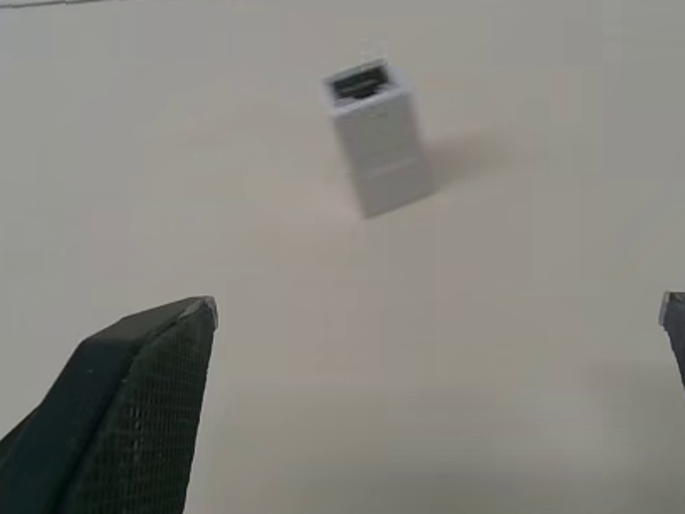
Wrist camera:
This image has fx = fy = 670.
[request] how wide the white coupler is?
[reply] Roughly 1.8 centimetres.
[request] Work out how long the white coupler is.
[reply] Around 3.6 centimetres, longest side.
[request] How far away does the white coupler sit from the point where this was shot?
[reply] It's roughly 15.1 centimetres from the lens.
